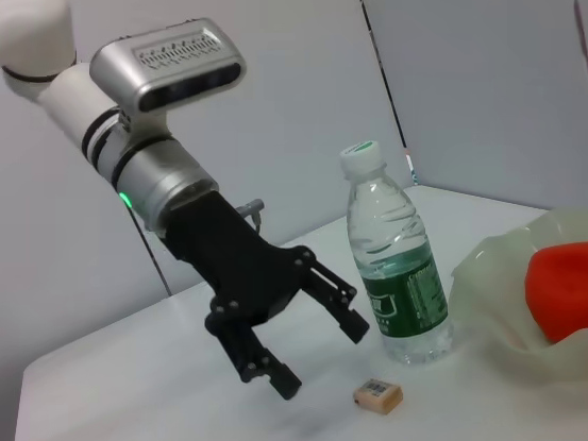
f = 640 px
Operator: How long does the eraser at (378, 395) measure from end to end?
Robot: That's around 35 mm.
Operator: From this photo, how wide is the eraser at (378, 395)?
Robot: It measures about 24 mm.
